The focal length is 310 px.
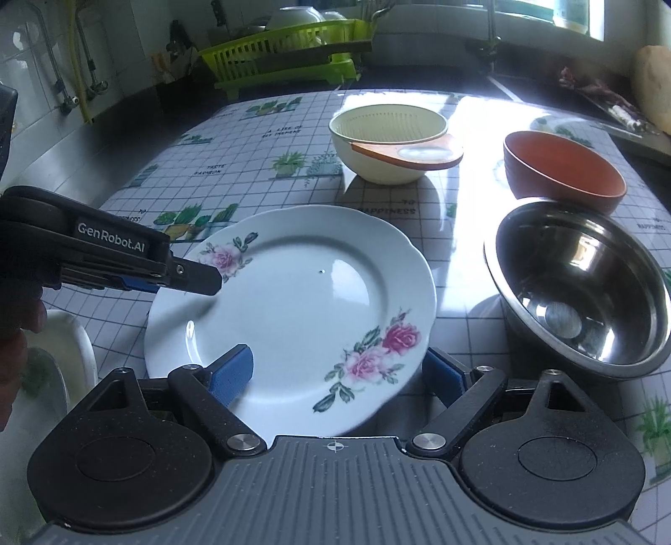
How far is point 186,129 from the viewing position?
0.61 meters

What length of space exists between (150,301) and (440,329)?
215mm

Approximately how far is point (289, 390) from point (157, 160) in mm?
433

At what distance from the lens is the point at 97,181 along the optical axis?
0.58 meters

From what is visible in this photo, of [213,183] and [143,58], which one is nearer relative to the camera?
[213,183]

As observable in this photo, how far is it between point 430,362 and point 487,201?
19.1 cm

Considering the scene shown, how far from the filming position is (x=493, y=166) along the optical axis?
0.970 feet

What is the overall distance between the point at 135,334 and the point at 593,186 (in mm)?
404

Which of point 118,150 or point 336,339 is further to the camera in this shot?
point 118,150

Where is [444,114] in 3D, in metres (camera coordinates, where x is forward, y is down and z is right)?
(0.384, -0.232, 0.150)

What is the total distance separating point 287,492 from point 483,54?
1087 mm

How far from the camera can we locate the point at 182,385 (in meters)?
0.08

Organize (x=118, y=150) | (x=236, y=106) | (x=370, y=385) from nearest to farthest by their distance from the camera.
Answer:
(x=370, y=385)
(x=236, y=106)
(x=118, y=150)

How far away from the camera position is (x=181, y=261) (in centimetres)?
15.6

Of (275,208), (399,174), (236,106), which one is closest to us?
(399,174)

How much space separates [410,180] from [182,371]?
252mm

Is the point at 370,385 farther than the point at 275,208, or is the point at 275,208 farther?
the point at 275,208

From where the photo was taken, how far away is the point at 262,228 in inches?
9.20

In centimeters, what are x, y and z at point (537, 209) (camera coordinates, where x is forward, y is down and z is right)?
(17.0, -4.5, 12.9)

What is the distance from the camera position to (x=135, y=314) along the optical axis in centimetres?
21.2

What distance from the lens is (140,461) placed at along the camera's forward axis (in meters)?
0.04

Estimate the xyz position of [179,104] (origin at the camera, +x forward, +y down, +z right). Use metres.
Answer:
(0.812, -0.567, -0.521)

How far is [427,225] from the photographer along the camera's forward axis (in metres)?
0.24
